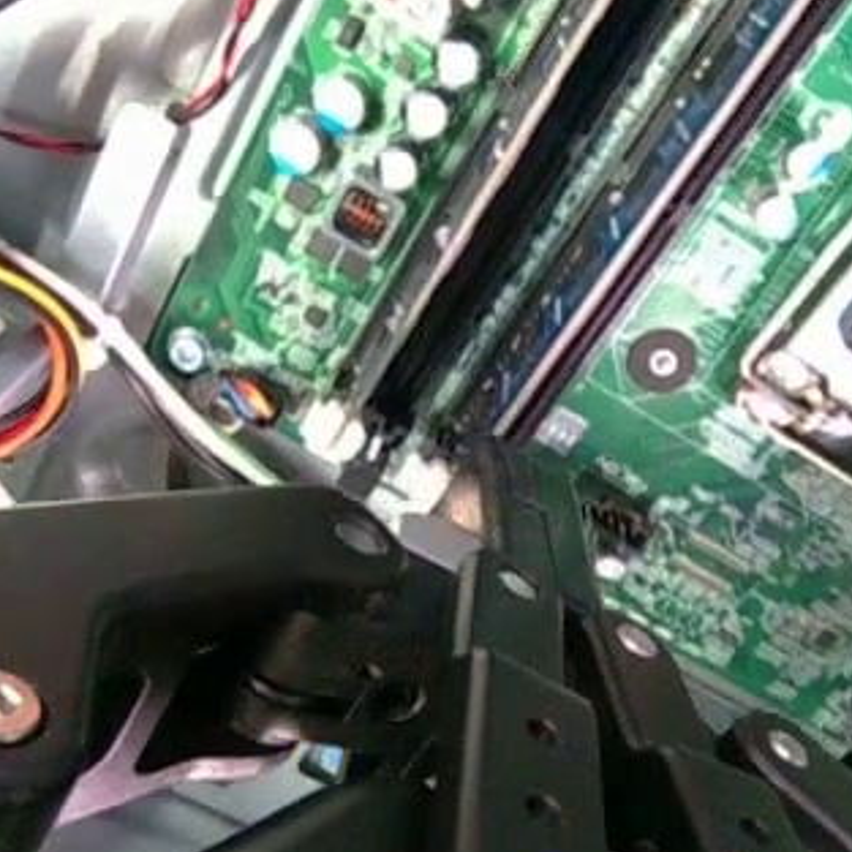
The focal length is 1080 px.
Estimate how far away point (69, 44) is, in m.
0.185
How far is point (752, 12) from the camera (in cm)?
15.9
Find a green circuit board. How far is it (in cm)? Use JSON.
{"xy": [306, 249], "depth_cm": 18.5}
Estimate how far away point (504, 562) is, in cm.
13.2
